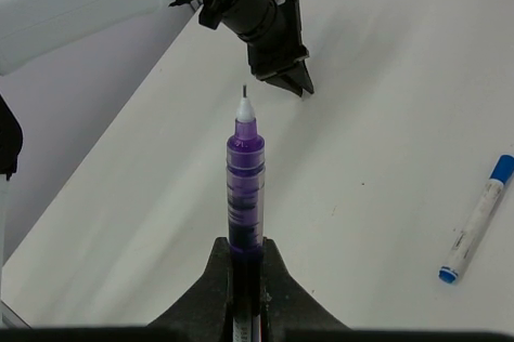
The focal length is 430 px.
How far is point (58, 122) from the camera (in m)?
0.801
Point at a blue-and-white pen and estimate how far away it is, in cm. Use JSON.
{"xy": [464, 248], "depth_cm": 38.5}
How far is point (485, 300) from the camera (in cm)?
36.6
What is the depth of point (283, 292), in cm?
9.6
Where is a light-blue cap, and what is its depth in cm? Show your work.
Position in the image: (508, 162)
Opposite edges: (498, 180), (512, 155)
Apparent size = √((512 − 498)² + (180 − 155)²) = 29 px
Real size ≈ 2.9 cm
Depth = focal length × real size ÷ apparent size = 430 × 2.9 ÷ 29 = 43.0 cm
